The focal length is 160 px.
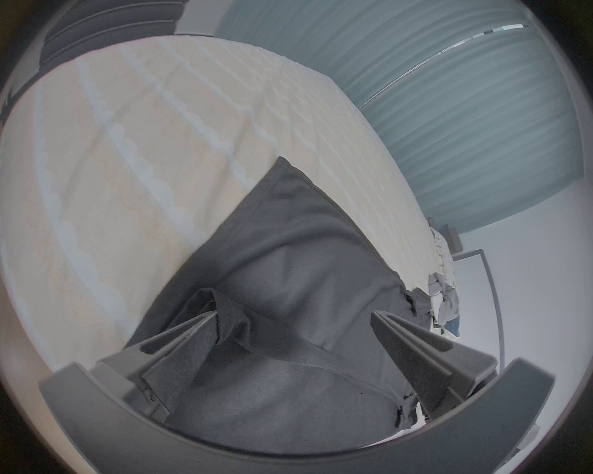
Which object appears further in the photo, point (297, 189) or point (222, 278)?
point (297, 189)

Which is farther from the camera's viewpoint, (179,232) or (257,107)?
(257,107)

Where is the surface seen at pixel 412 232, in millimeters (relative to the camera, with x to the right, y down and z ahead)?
(470, -17, 562)

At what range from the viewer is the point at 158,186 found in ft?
0.32

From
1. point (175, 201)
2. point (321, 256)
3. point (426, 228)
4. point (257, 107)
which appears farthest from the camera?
point (426, 228)

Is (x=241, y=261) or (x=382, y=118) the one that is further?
(x=382, y=118)

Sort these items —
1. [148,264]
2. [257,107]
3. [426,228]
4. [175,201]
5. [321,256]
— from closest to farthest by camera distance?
[148,264] < [175,201] < [321,256] < [257,107] < [426,228]

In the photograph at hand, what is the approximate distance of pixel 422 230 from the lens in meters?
0.77

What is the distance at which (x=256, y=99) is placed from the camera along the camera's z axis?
208mm

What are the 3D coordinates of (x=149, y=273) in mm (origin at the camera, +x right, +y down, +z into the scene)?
(-97, 24, 82)

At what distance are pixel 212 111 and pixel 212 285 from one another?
196 millimetres

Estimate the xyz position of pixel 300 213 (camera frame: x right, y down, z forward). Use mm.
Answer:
(5, -26, 174)

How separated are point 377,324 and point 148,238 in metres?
0.16

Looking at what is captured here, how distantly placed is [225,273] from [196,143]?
127 mm

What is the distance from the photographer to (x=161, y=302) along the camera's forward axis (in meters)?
0.08

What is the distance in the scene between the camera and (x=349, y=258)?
0.675ft

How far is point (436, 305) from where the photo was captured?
480mm

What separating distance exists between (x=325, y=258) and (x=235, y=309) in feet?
0.36

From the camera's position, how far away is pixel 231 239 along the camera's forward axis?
0.12 metres

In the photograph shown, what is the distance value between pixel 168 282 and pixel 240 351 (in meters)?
0.07

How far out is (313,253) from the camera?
16.8 cm

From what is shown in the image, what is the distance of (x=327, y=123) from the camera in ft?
1.17

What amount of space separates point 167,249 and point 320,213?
6.33 inches
